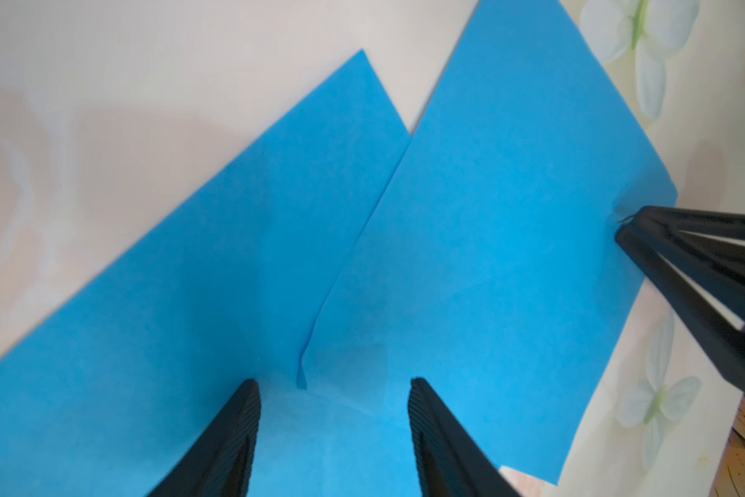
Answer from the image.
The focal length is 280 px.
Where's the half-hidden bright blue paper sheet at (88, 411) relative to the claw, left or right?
left
